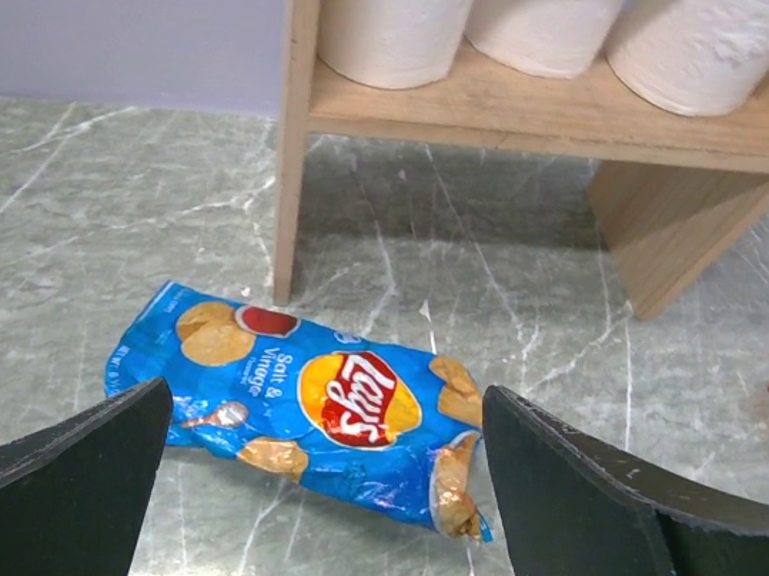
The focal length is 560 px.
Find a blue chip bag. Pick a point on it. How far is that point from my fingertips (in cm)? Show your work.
Where the fingertips would meet: at (324, 396), depth ≈ 14.9 cm
Blue chip bag: at (368, 422), depth ≈ 40.2 cm
Forward = object depth − fingertip depth = 40.2 − 14.9 = 25.3 cm
Right of the fingertips ≈ 2.2 cm
Down from the fingertips ≈ 4.9 cm
Straight-line distance = √(forward² + right² + down²) = √(25.3² + 2.2² + 4.9²) = 25.9 cm
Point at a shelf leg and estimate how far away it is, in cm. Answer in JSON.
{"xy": [669, 220], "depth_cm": 54.8}
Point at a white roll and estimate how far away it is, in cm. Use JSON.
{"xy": [387, 34], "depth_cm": 35.7}
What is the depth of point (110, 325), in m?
0.50
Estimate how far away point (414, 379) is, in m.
0.46
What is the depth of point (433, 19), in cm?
35.5
